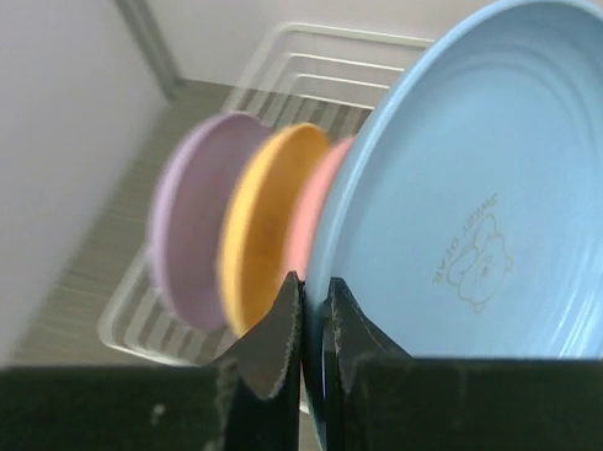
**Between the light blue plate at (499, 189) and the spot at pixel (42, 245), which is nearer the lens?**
light blue plate at (499, 189)

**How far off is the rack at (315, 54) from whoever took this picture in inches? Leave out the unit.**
23.2

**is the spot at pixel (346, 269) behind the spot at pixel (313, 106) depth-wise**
No

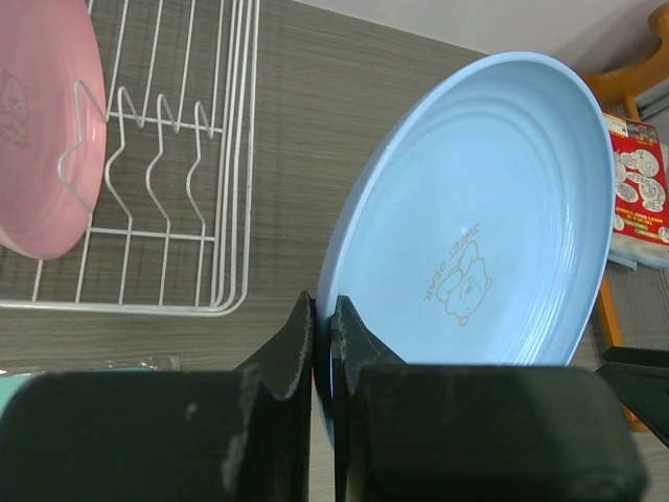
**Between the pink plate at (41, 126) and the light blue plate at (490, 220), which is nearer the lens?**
light blue plate

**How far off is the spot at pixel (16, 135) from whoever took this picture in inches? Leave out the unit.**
10.2

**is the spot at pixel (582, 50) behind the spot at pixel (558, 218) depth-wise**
Yes

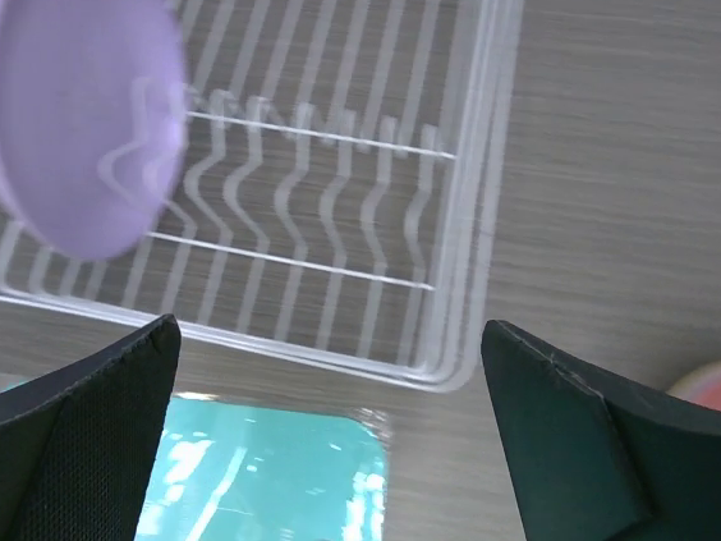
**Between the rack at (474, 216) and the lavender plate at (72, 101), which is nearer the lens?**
lavender plate

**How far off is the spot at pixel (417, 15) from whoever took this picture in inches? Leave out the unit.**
18.1

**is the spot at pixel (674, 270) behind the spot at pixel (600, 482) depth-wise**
Yes

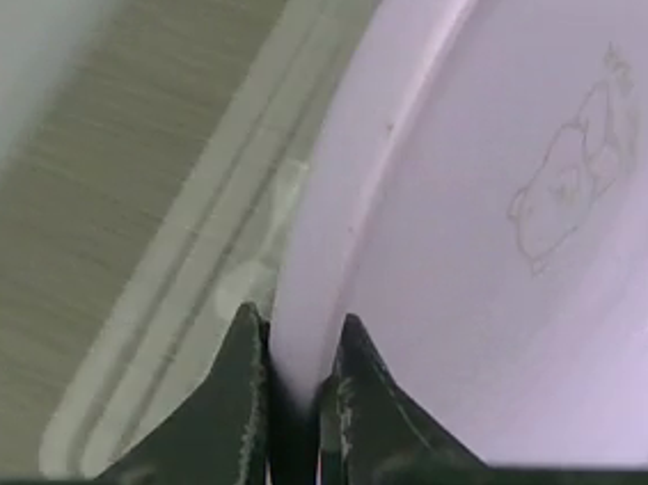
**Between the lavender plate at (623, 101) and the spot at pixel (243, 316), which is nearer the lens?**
spot at pixel (243, 316)

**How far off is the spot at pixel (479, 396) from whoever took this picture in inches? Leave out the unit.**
7.5

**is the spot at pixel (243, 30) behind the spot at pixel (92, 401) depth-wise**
Yes

